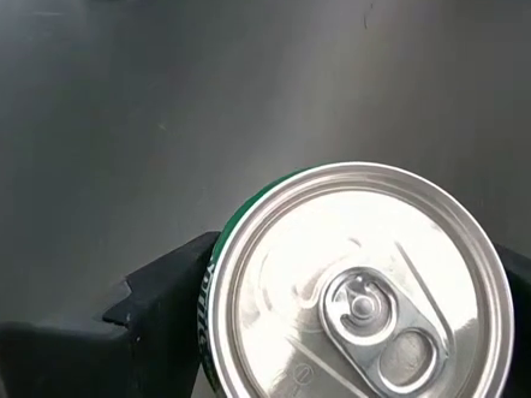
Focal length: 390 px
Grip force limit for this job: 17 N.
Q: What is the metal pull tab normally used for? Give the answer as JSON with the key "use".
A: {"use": "opening the can"}
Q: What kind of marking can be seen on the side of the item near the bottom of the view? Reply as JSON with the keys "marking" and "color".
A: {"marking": "printed lettering", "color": "white"}
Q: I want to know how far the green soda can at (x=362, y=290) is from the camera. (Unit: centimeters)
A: 7.2 centimeters.
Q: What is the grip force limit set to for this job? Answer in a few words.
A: 17 N
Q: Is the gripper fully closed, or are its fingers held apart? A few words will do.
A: Held apart, partly open
